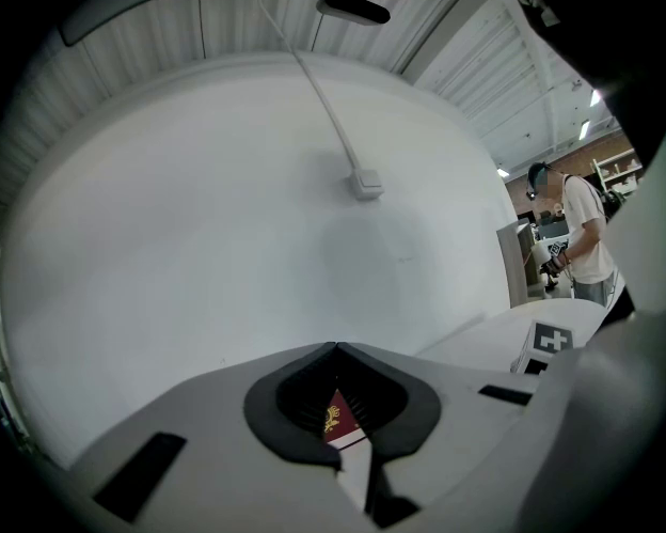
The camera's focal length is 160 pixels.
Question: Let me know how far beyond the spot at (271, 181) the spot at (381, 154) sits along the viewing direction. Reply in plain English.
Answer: The front-to-back separation from the spot at (271, 181) back to the spot at (381, 154) is 5.0 inches.

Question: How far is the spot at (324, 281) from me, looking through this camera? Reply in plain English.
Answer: The spot at (324, 281) sits 16.2 inches from the camera.

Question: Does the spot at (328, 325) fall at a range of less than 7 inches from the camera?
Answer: no

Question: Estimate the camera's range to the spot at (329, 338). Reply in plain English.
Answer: Seen from the camera, the spot at (329, 338) lies at a depth of 15.7 inches.

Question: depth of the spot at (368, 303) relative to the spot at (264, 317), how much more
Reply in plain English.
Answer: The front-to-back separation from the spot at (264, 317) back to the spot at (368, 303) is 3.2 inches.

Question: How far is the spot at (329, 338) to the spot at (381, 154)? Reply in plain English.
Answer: The straight-line distance between the spot at (329, 338) and the spot at (381, 154) is 25.7 inches.

